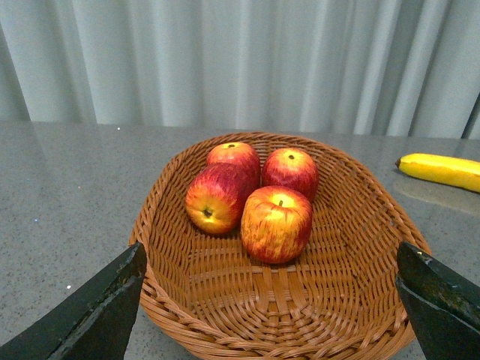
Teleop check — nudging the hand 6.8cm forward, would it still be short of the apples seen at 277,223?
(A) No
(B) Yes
B

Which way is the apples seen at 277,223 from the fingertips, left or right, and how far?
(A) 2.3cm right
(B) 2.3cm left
A

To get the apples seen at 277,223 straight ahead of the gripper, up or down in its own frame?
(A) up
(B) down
B

